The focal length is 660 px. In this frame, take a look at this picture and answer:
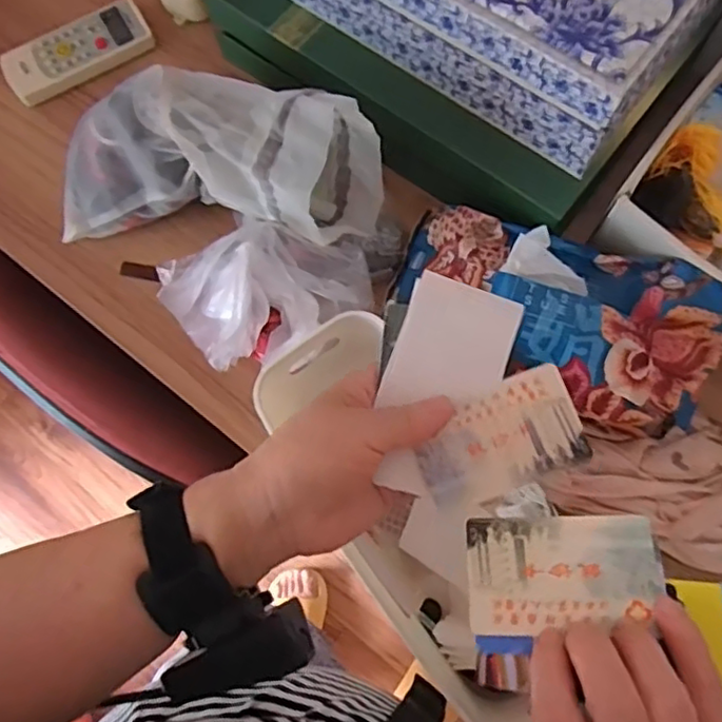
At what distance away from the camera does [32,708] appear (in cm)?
28.6

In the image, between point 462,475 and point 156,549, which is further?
point 462,475

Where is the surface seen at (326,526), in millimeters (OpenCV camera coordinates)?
(-16, 79, 317)

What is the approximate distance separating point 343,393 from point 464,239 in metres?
0.195

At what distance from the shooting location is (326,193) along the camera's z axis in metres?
0.502

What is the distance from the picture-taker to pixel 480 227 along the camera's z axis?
481 mm

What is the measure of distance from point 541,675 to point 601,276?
0.289m

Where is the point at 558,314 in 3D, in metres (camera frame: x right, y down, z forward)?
(0.129, -0.031, 0.428)

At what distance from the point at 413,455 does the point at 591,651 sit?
12.2 cm

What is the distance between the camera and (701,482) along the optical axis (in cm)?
45.1

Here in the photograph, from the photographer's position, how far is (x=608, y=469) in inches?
17.95

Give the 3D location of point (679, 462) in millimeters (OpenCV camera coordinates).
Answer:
(217, 69, 449)

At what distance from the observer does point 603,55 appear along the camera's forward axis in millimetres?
382

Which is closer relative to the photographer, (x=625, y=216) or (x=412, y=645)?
(x=412, y=645)

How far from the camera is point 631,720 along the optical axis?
0.824 feet

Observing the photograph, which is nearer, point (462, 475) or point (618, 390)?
point (462, 475)

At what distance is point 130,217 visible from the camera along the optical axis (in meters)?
0.533

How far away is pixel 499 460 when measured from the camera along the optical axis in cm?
34.2

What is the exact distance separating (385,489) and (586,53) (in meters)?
0.279

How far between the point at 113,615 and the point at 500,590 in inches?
6.91

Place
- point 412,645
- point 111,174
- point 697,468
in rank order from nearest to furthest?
1. point 412,645
2. point 697,468
3. point 111,174

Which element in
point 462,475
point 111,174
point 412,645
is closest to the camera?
point 462,475

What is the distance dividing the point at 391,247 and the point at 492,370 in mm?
201
